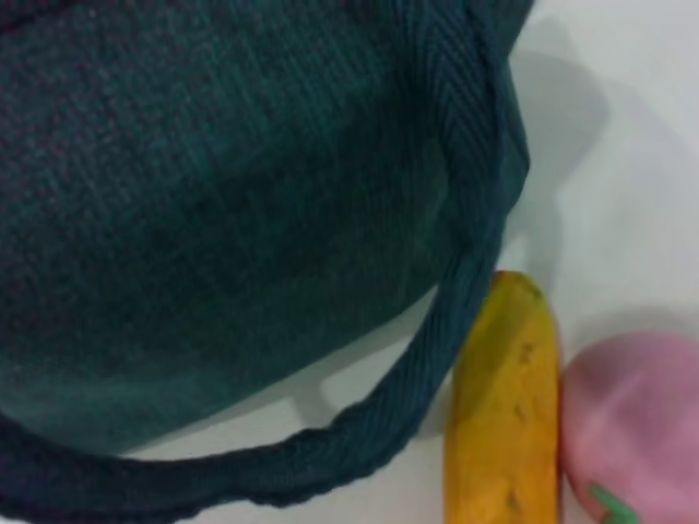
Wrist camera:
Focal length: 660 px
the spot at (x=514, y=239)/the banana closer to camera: banana
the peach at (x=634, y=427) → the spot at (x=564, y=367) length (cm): 5
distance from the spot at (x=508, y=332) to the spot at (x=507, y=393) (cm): 2
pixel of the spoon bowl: Not visible
